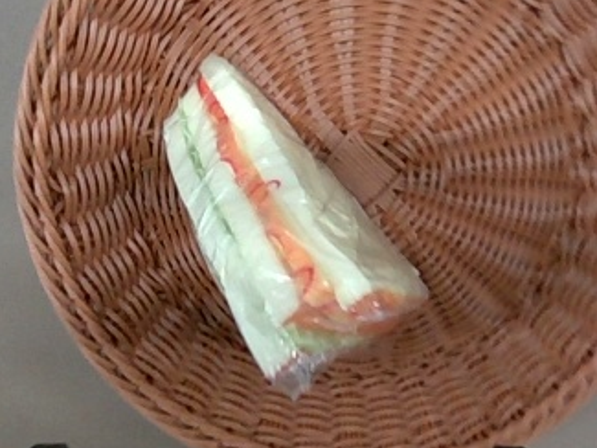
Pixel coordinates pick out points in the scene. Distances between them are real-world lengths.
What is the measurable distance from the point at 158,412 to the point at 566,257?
20.9cm

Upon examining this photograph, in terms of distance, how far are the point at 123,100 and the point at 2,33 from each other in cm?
7.0

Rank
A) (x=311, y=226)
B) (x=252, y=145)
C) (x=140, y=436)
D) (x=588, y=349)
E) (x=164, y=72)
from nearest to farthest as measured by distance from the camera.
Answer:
(x=311, y=226)
(x=252, y=145)
(x=588, y=349)
(x=164, y=72)
(x=140, y=436)

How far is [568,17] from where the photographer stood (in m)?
0.307

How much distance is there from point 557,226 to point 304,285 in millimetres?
159

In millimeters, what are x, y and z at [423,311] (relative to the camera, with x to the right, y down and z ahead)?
(63, 44, 353)

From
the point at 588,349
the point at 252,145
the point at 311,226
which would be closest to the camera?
the point at 311,226

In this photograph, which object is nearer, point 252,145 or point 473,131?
point 252,145

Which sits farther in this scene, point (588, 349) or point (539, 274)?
point (539, 274)

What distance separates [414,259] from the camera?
34.7 cm

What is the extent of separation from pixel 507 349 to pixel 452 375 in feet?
0.101

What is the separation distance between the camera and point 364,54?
1.085 feet

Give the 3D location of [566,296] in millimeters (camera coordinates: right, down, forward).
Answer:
(130, 35, 337)

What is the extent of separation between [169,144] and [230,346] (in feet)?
0.368

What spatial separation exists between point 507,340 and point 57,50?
0.248 metres

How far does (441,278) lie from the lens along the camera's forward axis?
348mm

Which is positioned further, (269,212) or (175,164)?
(175,164)

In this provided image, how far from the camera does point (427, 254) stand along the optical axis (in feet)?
1.135

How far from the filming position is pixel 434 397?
354 mm

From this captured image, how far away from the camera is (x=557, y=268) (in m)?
0.345

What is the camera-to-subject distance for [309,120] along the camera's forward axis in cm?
33.8

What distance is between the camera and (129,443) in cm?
40.7

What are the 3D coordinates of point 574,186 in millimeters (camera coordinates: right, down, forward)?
(132, -18, 334)
